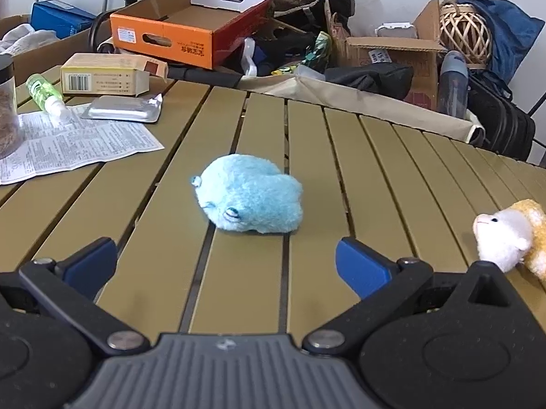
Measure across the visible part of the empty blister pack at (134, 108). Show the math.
True span ≈ 9.8 cm
Edges: (85, 110), (161, 108)
Span in pixels = √((161 − 85)² + (110 − 108)²) = 76 px
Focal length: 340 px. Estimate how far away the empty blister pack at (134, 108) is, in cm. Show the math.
Distance from the camera = focal length × true span ÷ span in pixels = 340 × 9.8 ÷ 76 = 43.8 cm
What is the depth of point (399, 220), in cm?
30.6
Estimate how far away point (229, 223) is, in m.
0.254
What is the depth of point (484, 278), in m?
0.075
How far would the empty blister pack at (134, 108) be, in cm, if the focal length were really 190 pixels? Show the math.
Distance from the camera = focal length × true span ÷ span in pixels = 190 × 9.8 ÷ 76 = 24.5 cm
